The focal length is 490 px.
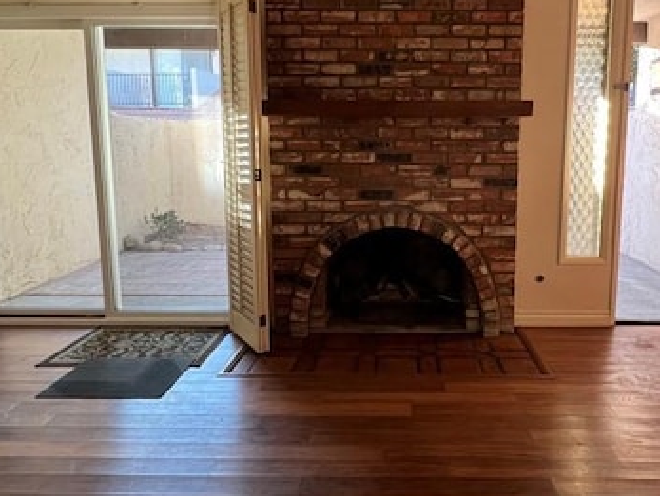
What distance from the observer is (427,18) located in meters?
2.75

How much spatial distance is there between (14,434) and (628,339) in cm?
324

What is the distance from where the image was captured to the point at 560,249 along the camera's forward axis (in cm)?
306

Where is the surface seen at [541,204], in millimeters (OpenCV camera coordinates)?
(1372, -290, 3002)

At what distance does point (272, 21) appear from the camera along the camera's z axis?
113 inches

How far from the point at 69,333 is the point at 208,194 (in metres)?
1.22

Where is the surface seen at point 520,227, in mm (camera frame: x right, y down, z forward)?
(1248, -146, 3056)

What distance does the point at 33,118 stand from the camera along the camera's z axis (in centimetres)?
414

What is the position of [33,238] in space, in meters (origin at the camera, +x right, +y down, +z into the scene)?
(-2.32, -0.12, 4.27)

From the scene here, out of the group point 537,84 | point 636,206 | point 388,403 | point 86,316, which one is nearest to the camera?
point 388,403

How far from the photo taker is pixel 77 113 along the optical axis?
408cm

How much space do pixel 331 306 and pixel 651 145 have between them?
3.79 m

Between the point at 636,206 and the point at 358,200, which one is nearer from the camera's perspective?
the point at 358,200

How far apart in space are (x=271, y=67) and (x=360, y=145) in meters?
0.72

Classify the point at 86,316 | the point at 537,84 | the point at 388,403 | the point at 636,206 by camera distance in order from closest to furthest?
the point at 388,403, the point at 537,84, the point at 86,316, the point at 636,206

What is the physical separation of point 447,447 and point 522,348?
3.55ft

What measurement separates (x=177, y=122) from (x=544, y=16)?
253cm

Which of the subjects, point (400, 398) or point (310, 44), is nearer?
point (400, 398)

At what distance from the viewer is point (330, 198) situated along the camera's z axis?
3062 mm

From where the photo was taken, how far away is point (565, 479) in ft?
5.96

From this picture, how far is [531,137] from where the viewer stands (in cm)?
291

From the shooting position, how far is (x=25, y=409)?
2.57 meters

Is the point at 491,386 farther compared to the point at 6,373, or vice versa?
the point at 6,373
